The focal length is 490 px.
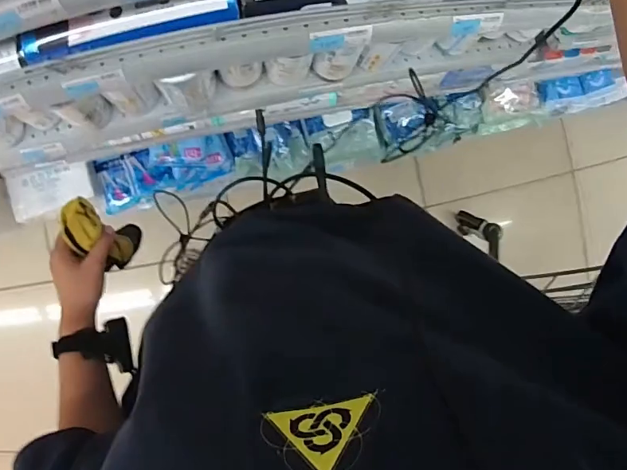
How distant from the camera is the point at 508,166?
1551 mm

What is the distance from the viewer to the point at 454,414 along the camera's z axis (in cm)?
22.8

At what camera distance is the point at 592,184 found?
1.70m

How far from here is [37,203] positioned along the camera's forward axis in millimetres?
1046

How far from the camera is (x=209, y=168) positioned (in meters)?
1.21

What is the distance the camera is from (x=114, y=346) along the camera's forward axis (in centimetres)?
55.7
